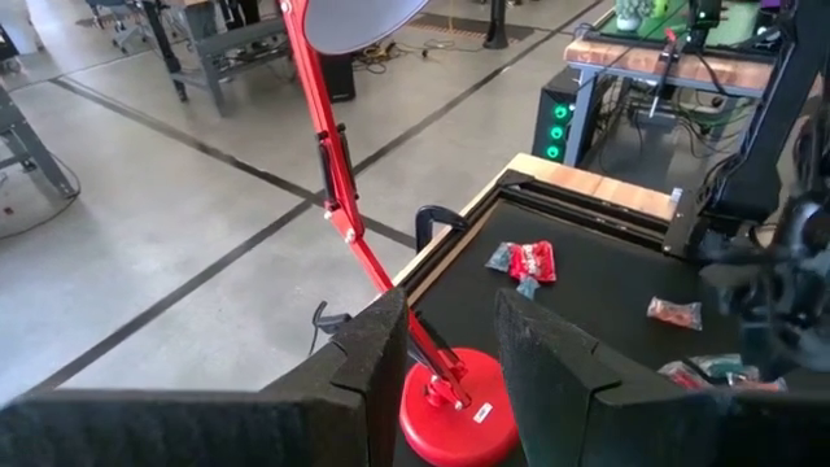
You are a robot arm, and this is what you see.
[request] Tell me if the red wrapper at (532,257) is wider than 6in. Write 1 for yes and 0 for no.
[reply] 0
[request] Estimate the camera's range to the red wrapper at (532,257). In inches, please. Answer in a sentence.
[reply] The red wrapper at (532,257) lies at roughly 27.1in from the camera.
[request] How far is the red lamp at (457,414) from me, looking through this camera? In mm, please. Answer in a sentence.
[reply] The red lamp at (457,414) has a depth from the camera of 482mm.
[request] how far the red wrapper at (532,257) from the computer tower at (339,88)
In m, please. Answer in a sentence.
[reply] The direct distance between the red wrapper at (532,257) and the computer tower at (339,88) works out to 3.098m.
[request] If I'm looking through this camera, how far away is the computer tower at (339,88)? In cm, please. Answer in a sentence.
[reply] The estimated depth of the computer tower at (339,88) from the camera is 340.6cm.
